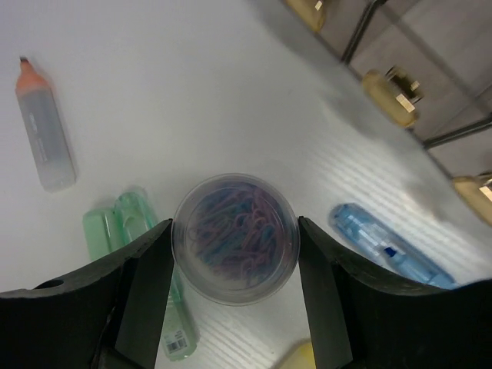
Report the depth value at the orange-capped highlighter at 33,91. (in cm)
It's 22.4 cm away.

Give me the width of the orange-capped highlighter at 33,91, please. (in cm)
Close to 2.6 cm.

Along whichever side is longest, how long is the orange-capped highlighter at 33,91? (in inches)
I'd put the orange-capped highlighter at 33,91 at 4.1 in.

